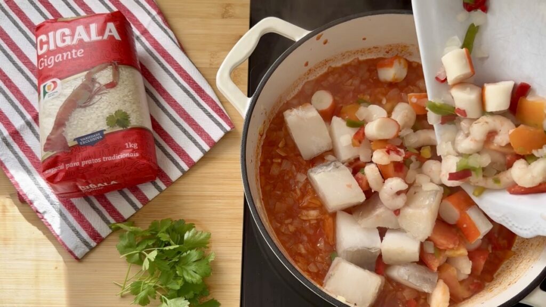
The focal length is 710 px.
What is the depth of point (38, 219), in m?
0.680
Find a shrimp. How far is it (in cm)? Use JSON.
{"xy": [482, 133], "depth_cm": 56.7}
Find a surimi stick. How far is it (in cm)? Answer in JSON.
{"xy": [465, 216], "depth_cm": 62.1}
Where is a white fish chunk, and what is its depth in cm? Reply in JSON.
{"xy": [353, 283], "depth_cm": 61.5}
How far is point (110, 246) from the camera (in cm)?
67.4
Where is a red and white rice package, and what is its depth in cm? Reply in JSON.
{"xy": [91, 106], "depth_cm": 66.3}
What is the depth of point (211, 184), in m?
0.691
